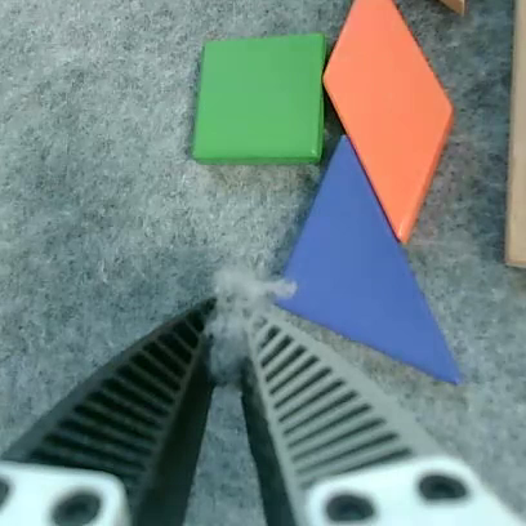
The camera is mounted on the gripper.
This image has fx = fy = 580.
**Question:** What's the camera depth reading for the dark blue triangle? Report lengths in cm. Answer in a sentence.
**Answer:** That's 13.9 cm.

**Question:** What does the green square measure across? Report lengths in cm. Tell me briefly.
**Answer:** 3.8 cm or so.

